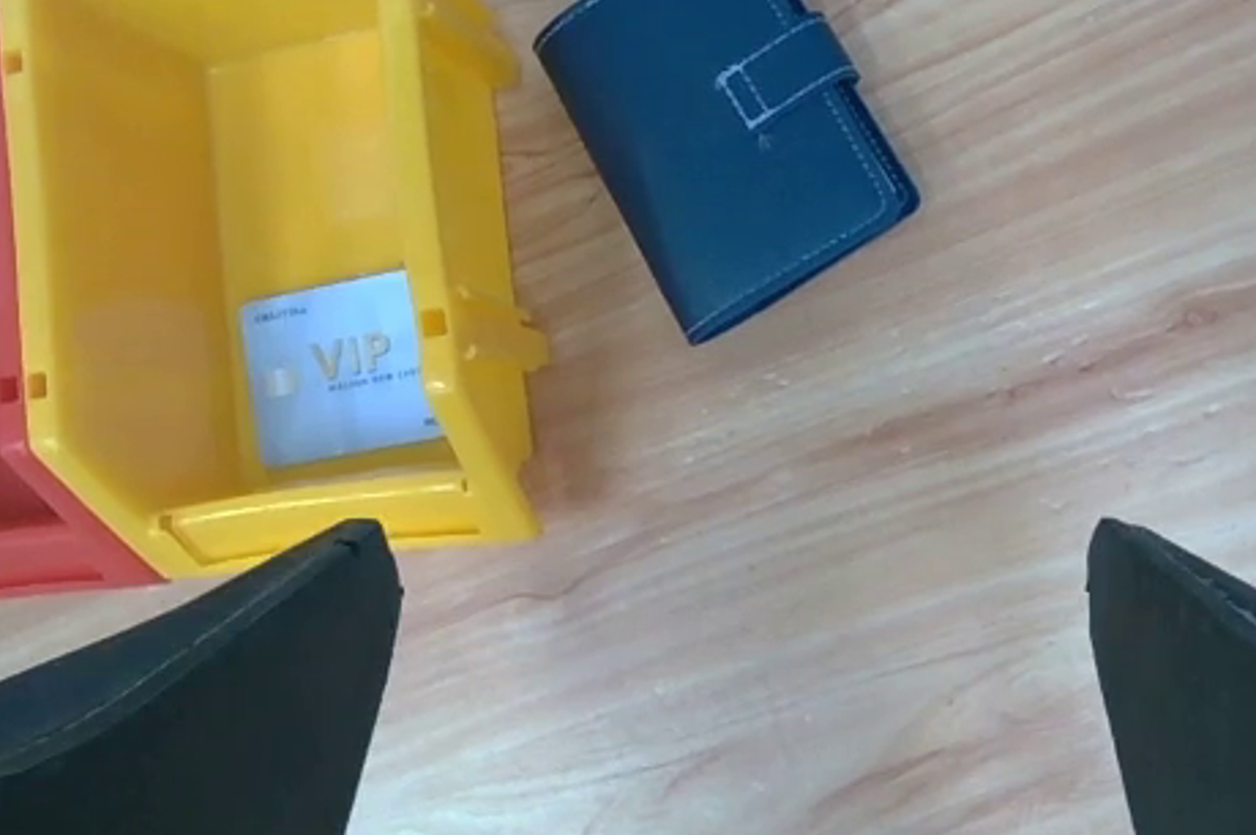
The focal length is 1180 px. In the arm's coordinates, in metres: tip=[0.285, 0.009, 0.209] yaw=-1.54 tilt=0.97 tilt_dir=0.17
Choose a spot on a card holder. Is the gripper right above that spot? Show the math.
Card holder: pixel (727, 126)
Going straight down, the gripper lands at: (864, 534)
Gap right in the image ~ -0.033 m
Gap up in the image ~ 0.115 m
Image right, in the arm's axes = (cos(yaw), sin(yaw)) = (cos(-1.54), sin(-1.54)) = (0.031, -1.000)
Image up, in the arm's axes = (-sin(yaw), cos(yaw)) = (1.000, 0.031)
Move = gap right * image right + gap up * image up = -0.033 * (0.031, -1.000) + 0.115 * (1.000, 0.031) = (0.114, 0.037) m
Target = tip + move = (0.285, 0.009) + (0.114, 0.037) = (0.399, 0.046) m
Distance to move = sqrt(0.114**2 + 0.037**2) = 0.120 m
Lined up (within 0.02 m)? 0.120 >= 0.02, so no
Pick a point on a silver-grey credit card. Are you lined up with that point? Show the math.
Silver-grey credit card: pixel (331, 367)
Going straight down, the gripper lands at: (864, 534)
Gap right in the image ~ -0.164 m
Gap up in the image ~ 0.053 m
Image right, in the arm's axes = (cos(yaw), sin(yaw)) = (cos(-1.54), sin(-1.54)) = (0.031, -1.000)
Image up, in the arm's axes = (-sin(yaw), cos(yaw)) = (1.000, 0.031)
Move = gap right * image right + gap up * image up = -0.164 * (0.031, -1.000) + 0.053 * (1.000, 0.031) = (0.048, 0.166) m
Target = tip + move = (0.285, 0.009) + (0.048, 0.166) = (0.333, 0.175) m
Distance to move = sqrt(0.048**2 + 0.166**2) = 0.173 m
Lined up (within 0.02 m)? 0.173 >= 0.02, so no
